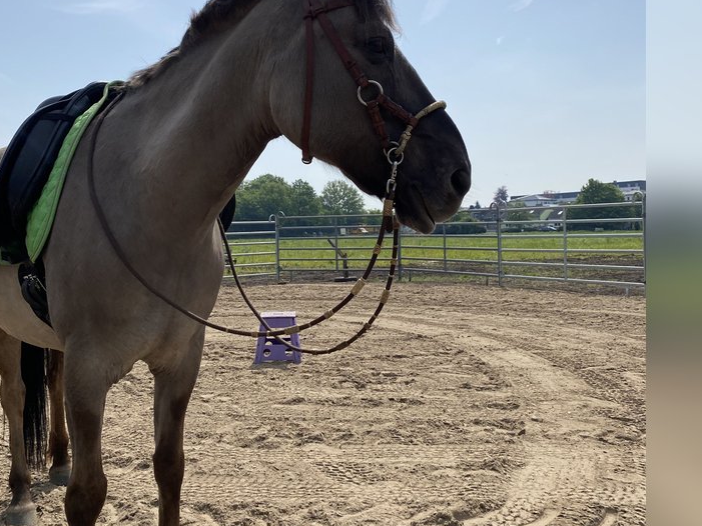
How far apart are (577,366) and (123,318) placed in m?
5.11

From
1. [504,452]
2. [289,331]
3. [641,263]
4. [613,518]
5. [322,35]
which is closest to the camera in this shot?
[322,35]

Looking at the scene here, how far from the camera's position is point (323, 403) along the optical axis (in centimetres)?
506

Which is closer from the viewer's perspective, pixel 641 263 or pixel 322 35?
pixel 322 35

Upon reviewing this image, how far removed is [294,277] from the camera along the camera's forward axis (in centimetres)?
1520

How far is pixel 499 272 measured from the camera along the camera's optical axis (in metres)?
12.9

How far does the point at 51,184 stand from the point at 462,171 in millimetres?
1502

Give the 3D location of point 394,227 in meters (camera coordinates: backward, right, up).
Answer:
(-1.98, 0.13, 0.12)

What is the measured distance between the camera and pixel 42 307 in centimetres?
239

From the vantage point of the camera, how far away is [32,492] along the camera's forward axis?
3.54m

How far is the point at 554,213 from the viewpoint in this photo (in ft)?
47.5

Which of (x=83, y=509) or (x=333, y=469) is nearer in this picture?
(x=83, y=509)

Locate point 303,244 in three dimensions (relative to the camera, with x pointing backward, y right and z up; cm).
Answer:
(-1794, -137, 56)

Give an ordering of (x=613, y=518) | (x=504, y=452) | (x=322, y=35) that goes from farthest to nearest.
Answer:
(x=504, y=452) > (x=613, y=518) > (x=322, y=35)

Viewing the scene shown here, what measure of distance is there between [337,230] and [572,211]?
219 inches

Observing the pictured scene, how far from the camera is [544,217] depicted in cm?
1394

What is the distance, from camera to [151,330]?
217 centimetres

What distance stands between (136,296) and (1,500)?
6.84 ft

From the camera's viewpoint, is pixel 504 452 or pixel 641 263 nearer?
pixel 504 452

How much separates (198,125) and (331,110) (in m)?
0.48

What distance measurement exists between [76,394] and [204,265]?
60cm

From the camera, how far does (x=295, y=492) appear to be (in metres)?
3.43

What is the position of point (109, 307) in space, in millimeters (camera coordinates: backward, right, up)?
(-2095, -817, -148)
